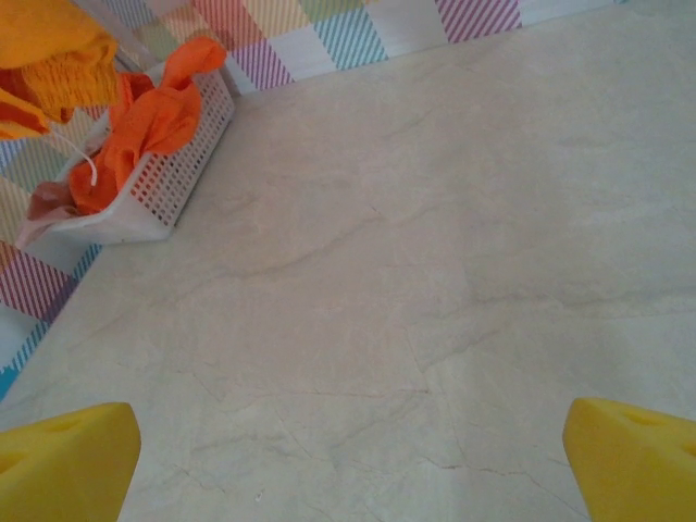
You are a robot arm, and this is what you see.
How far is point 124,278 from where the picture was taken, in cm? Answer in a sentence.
The camera sees point 124,278 at a depth of 63.0 cm.
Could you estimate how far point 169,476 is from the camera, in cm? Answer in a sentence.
In this image, the depth of point 169,476 is roughly 39.4 cm.
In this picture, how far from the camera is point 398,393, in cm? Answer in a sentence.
Looking through the camera, point 398,393 is about 32.8 cm away.
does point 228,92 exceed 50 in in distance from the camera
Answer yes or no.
No
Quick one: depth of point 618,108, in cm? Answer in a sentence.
In camera coordinates, point 618,108 has a depth of 36.2 cm.
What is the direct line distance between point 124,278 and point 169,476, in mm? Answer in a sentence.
The segment joining point 124,278 and point 169,476 has a length of 335 mm.
